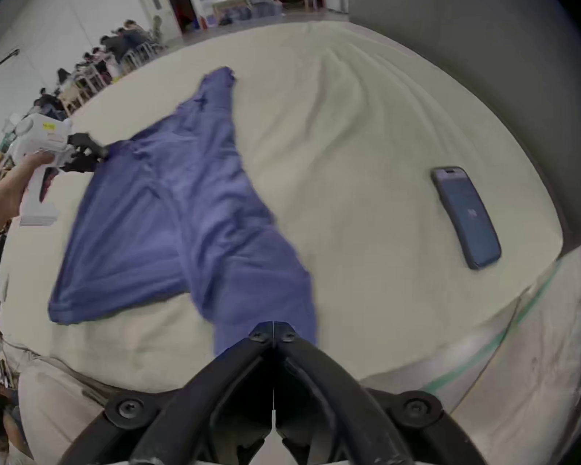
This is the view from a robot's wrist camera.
Looking through the camera, pixel <336, 277> is about 23 centimeters away.
Seen from the camera, pixel <435, 261> lies at a depth of 22 centimeters.
In this image, the depth of pixel <408, 314> is roughly 21 centimeters.
Comparing how far pixel <228, 224> and pixel <291, 156> are from the camera, the farther is pixel <291, 156>.
The 3D distance between pixel <291, 156> and pixel <228, 224> comes to 13 centimeters.
The distance from the camera to pixel <389, 301> is 21 centimeters.
The estimated distance from pixel <389, 301> to pixel <435, 261> is 8 centimeters.
